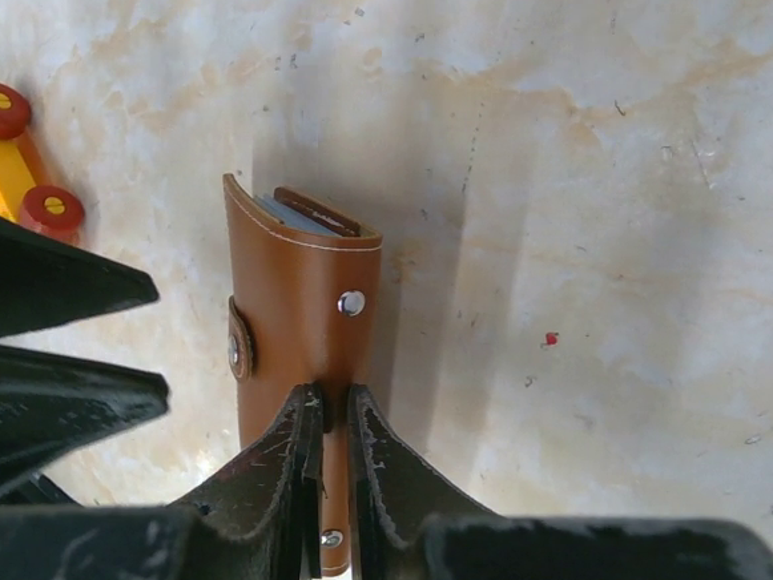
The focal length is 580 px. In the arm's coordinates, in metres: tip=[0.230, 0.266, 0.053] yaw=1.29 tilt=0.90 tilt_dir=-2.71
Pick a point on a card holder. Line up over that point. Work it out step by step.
Card holder: at (298, 294)
Where the gripper would land: (419, 360)
Offset right in the image ~ -0.008 m
Offset up in the image ~ 0.027 m
Image right, in the arm's axes = (cos(yaw), sin(yaw)) = (cos(1.29), sin(1.29)) = (0.277, 0.961)
Image up, in the arm's axes = (-sin(yaw), cos(yaw)) = (-0.961, 0.277)
Move = offset right * image right + offset up * image up = -0.008 * (0.277, 0.961) + 0.027 * (-0.961, 0.277) = (-0.028, 0.000) m
Target = tip + move = (0.230, 0.266) + (-0.028, 0.000) = (0.202, 0.266) m
Distance to move = sqrt((-0.028)**2 + 0.000**2) = 0.028 m
Already lined up (within 0.02 m)? 0.028 >= 0.02, so no
